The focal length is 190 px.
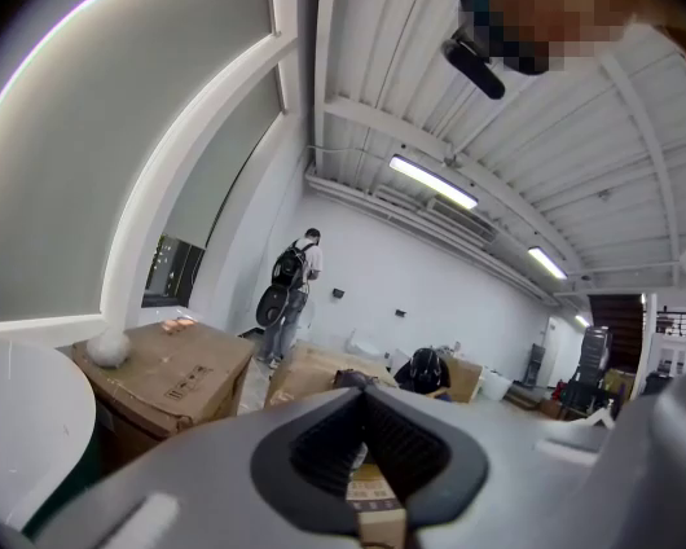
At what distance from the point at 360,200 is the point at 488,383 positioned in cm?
397.0

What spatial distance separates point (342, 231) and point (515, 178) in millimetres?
2440

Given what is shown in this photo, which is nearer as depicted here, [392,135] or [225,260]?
[225,260]

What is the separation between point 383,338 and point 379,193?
2.241 m

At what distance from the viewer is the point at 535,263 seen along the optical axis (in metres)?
2.649

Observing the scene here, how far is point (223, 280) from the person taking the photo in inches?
60.77

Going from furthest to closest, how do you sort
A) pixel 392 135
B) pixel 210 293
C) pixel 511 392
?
pixel 511 392
pixel 392 135
pixel 210 293

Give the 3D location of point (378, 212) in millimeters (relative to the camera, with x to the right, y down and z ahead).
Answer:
(567, -1008, 3091)

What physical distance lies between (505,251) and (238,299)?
13.671 ft

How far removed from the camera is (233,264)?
5.428 ft

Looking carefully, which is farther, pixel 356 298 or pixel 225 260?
pixel 356 298

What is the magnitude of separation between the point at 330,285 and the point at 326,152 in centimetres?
192.4

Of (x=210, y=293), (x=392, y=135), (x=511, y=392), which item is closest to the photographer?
(x=210, y=293)

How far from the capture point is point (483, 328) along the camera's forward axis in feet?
10.250

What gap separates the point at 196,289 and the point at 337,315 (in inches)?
76.53

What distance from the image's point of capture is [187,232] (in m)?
1.214

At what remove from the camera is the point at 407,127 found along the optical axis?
66.02 inches

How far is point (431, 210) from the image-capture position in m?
2.585

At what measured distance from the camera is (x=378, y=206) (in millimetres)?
2824

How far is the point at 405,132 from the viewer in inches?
65.91

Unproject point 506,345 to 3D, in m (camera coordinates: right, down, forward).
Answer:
(3.459, 1.432, 3.147)

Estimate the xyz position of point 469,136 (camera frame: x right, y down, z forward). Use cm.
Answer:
(106.0, -123.7, 133.1)
